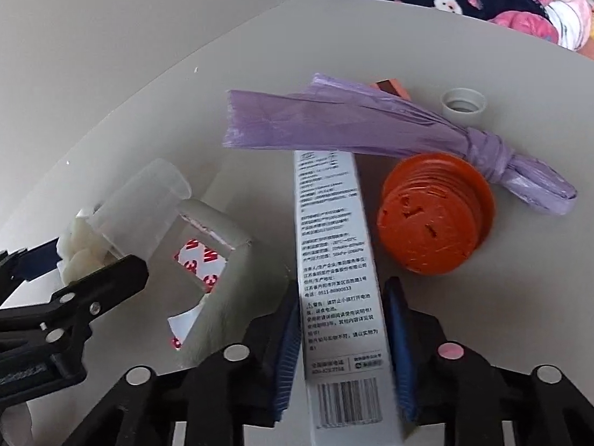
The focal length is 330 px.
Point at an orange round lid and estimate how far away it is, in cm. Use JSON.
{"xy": [435, 213], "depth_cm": 10.7}
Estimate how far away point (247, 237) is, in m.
0.120
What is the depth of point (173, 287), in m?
0.152
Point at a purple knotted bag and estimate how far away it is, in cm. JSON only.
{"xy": [337, 113], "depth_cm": 12.2}
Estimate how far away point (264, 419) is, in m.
0.066
